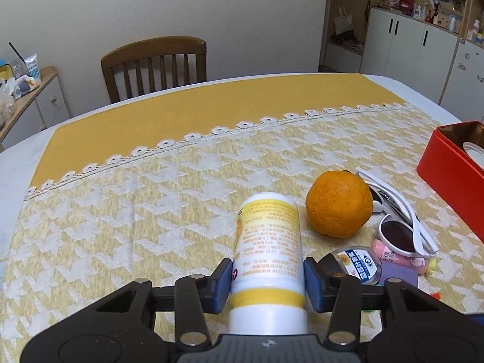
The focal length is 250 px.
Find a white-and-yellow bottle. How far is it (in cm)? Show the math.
Location: (269, 245)
Endpoints: (233, 263), (302, 263)
Span in pixels = 302 - 233 = 69 px
Actual span ~ 3.8 cm
Depth = focal length * actual span / span in pixels = 250 * 3.8 / 69 = 13.8 cm
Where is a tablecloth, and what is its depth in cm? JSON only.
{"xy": [135, 215], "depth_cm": 21.1}
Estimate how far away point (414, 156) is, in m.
0.30
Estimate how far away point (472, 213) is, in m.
0.21
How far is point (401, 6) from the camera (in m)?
1.68
